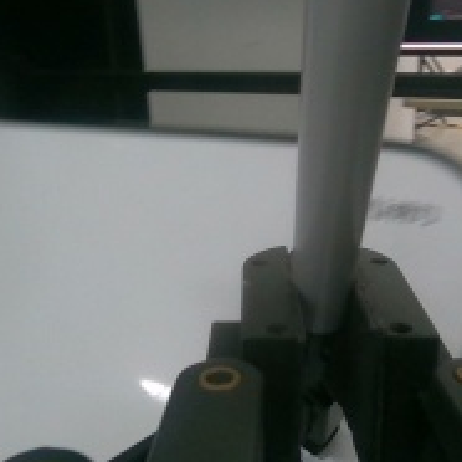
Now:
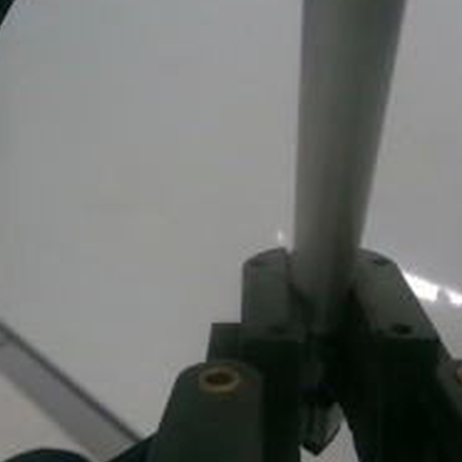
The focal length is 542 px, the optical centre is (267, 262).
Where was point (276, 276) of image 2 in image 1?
on the gripper
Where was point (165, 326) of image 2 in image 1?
out of view
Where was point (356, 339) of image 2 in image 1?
on the gripper
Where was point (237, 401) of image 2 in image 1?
on the gripper
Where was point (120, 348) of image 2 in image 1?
out of view
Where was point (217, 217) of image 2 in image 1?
out of view
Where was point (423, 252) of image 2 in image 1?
out of view
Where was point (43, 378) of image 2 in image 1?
out of view
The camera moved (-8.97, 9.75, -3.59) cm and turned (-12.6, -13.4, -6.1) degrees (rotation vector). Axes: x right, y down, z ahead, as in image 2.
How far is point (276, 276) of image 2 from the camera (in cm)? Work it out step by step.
Match in image 1: it moves with the camera, so can't triangulate
Estimated depth: about 9.6 cm
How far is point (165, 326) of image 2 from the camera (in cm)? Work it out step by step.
Match in image 1: out of view, so can't triangulate
Estimated depth: about 21.8 cm
